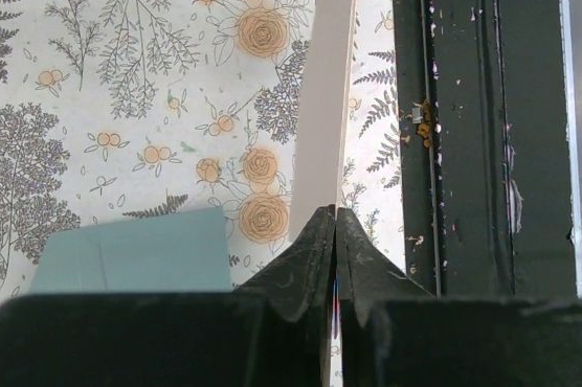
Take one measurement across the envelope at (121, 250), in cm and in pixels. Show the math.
Real size ~ 13.3 cm
Endpoints: (43, 251), (227, 249)
Size in the image = sqrt((227 - 43)**2 + (251 - 249)**2) = 184 px
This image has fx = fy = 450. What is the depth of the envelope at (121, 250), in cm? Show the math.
Depth = focal length * real size / size in the image = 450 * 13.3 / 184 = 32.5 cm
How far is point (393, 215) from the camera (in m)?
0.372
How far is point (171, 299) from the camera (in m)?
0.034
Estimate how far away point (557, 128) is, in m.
0.392
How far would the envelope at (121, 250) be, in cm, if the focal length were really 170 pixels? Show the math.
Depth = focal length * real size / size in the image = 170 * 13.3 / 184 = 12.3 cm
